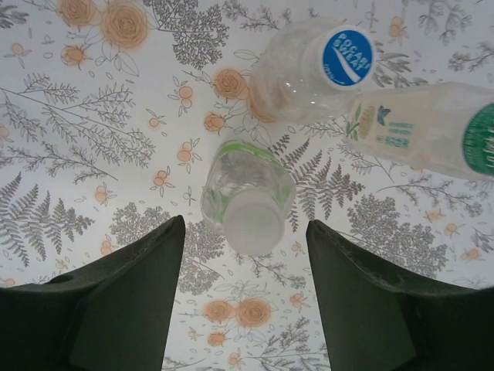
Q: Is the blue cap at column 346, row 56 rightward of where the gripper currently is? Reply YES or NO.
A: YES
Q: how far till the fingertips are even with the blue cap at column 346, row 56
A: 0.052 meters in the pointing direction.
